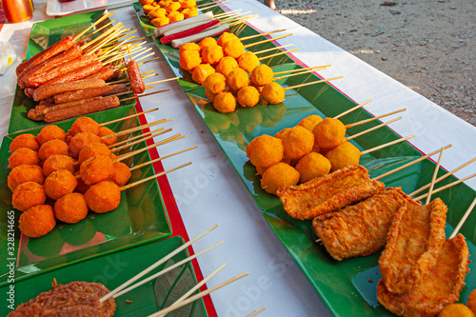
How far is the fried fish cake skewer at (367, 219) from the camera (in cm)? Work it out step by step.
Opposite edges: (318, 237), (411, 199)
Real size ~ 9.0 cm
Size in the image = sqrt((411 - 318)**2 + (237 - 199)**2) = 100 px
Focal length ~ 380 px
Depth = focal length * real size / size in the image = 380 * 9.0 / 100 = 34.2 cm
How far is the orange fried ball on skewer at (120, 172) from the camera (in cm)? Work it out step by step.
Opposite edges: (121, 162), (121, 186)
Real size ~ 2.6 cm
Size in the image = 186 - 162 = 24 px
Depth = focal length * real size / size in the image = 380 * 2.6 / 24 = 41.2 cm
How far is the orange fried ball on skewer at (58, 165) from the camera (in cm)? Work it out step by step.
Opposite edges: (42, 167), (74, 161)
Real size ~ 3.5 cm
Size in the image = sqrt((74 - 42)**2 + (167 - 161)**2) = 33 px
Depth = focal length * real size / size in the image = 380 * 3.5 / 33 = 40.3 cm
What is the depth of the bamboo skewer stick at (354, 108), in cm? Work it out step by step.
Opposite edges: (333, 118), (372, 99)
Real size ~ 5.5 cm
Size in the image = sqrt((372 - 333)**2 + (118 - 99)**2) = 43 px
Depth = focal length * real size / size in the image = 380 * 5.5 / 43 = 48.6 cm
